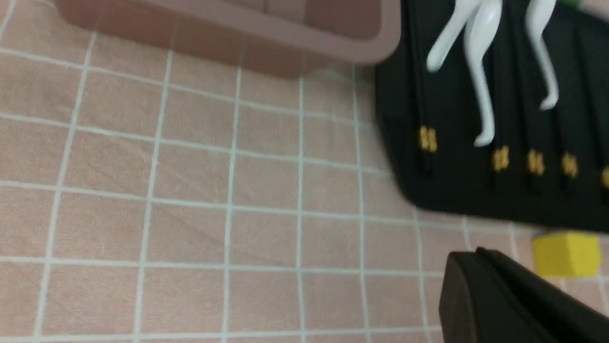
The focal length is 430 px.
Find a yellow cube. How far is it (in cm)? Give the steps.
Location: (566, 254)
Opposite edges: (565, 231), (568, 278)
Apparent size = sqrt((568 - 565)**2 + (278 - 231)**2) = 47 px
True size ~ 3.6 cm
Distance from the camera = focal length * true size / apparent size = 430 * 3.6 / 47 = 32.9 cm
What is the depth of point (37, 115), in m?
0.246
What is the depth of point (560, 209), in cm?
35.6
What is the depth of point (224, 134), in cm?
28.2
